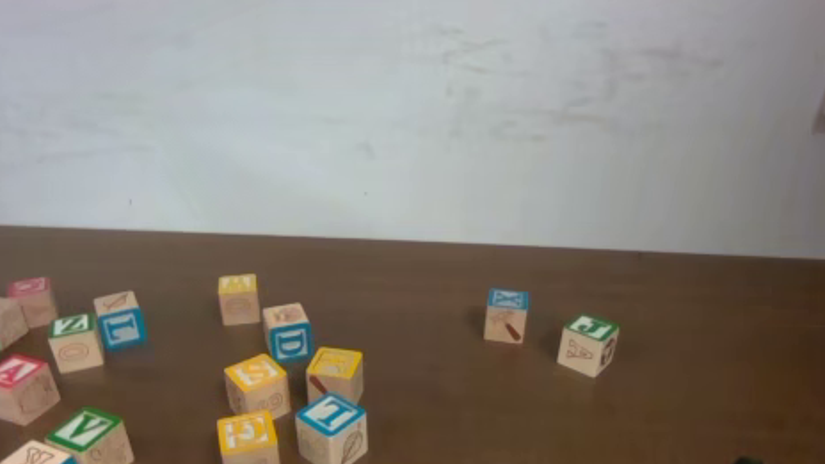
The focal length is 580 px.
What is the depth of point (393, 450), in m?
0.352
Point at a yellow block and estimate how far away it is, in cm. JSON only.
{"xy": [246, 431], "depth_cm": 32.1}
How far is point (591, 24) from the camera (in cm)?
50.6
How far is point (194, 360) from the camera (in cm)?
43.7
